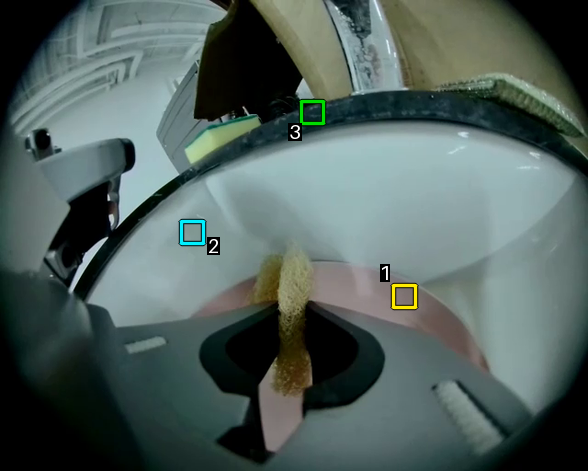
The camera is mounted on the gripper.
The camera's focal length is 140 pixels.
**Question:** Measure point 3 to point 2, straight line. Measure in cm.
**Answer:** 17.8

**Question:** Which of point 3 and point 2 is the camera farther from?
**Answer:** point 2

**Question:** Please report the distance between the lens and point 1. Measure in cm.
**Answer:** 9.8

